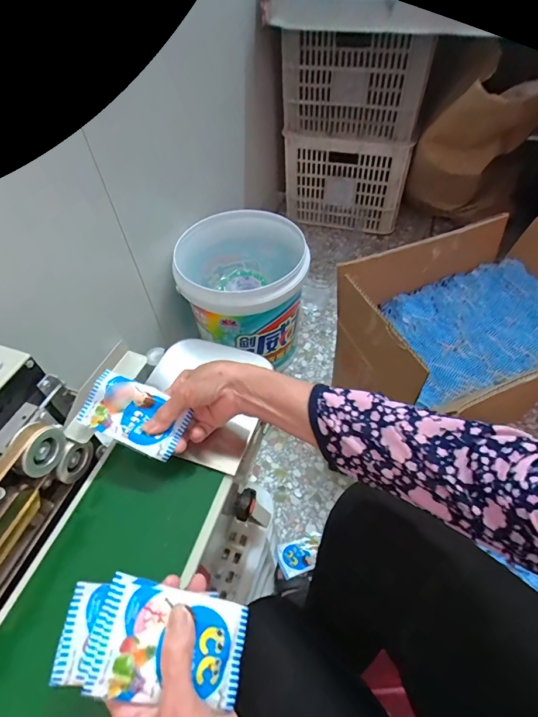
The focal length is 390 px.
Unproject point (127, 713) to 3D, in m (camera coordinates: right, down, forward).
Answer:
(-0.091, 0.229, 0.250)

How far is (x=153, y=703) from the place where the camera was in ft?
0.84

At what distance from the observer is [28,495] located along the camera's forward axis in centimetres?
37.5

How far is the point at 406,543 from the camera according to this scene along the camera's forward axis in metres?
0.37

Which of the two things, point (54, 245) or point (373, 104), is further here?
point (373, 104)

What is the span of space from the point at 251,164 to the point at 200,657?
135.3 cm

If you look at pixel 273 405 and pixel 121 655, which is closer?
pixel 121 655

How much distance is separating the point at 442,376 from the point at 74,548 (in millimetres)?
620

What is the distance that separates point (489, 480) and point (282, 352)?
2.401ft

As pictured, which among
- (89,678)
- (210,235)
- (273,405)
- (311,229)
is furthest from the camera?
(311,229)

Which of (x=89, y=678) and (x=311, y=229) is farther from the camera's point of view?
(x=311, y=229)

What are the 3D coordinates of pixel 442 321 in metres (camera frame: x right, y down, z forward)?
(0.343, -0.072, 0.768)

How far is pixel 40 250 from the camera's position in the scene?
0.71m

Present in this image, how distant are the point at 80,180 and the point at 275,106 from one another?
0.77 m

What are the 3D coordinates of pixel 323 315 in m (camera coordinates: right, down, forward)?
(0.165, -0.131, 1.183)

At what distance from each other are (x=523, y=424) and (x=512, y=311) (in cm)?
33.2

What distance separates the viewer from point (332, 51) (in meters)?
1.05

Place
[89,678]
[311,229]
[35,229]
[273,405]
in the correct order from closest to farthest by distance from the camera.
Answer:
[89,678], [273,405], [35,229], [311,229]

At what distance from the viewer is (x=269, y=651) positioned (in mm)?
385

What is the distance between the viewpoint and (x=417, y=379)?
23.55 inches

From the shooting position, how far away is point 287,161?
1309 mm

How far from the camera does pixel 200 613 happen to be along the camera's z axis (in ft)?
0.96

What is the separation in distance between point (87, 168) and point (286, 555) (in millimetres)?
796
